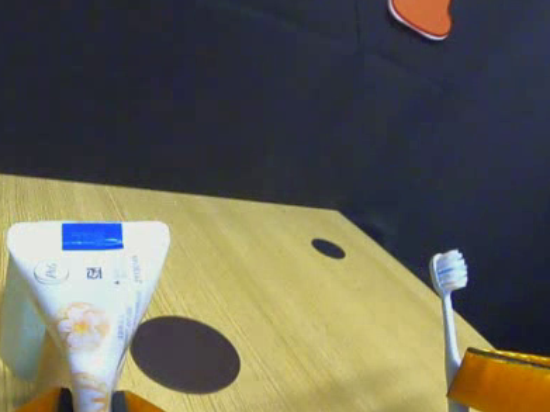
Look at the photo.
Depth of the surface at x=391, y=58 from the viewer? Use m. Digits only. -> 0.698
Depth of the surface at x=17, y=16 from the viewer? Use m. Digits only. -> 0.419
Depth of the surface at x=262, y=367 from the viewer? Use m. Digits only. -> 0.421
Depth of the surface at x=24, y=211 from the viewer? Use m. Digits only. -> 0.489
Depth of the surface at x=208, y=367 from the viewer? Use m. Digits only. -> 0.387
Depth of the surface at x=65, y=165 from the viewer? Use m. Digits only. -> 0.565
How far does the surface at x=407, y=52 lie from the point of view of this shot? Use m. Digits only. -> 0.706
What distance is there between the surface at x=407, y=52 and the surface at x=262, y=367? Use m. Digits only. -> 0.592
